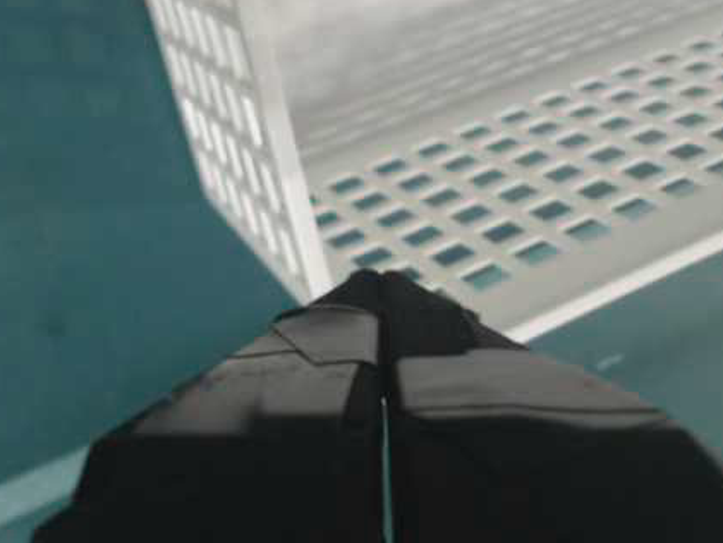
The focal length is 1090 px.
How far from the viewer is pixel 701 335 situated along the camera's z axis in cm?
43.0

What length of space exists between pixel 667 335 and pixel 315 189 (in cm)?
16.3

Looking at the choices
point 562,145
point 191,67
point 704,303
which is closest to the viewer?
point 191,67

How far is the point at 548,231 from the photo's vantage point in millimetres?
293

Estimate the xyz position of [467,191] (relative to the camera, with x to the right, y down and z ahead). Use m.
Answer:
(0.032, -0.024, 0.323)

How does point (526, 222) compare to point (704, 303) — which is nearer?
point (526, 222)

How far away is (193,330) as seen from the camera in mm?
360

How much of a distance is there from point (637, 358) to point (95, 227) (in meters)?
0.212

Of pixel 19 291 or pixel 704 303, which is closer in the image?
pixel 19 291

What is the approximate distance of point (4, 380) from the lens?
338mm

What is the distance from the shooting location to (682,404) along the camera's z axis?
43.8cm

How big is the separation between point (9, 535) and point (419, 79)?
200mm

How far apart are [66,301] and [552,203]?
0.151 meters

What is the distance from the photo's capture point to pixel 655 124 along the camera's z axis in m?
0.334

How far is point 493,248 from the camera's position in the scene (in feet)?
0.959

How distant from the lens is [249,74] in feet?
0.762

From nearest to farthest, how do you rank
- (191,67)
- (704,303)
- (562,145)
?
(191,67) < (562,145) < (704,303)

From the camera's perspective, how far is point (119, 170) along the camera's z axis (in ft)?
1.098

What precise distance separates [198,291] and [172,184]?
3.7 centimetres

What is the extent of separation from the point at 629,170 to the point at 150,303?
155 mm

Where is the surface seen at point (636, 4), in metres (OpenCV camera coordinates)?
(0.101, -0.098, 0.396)

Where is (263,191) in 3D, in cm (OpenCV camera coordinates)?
(-2.3, -1.9, 26.1)
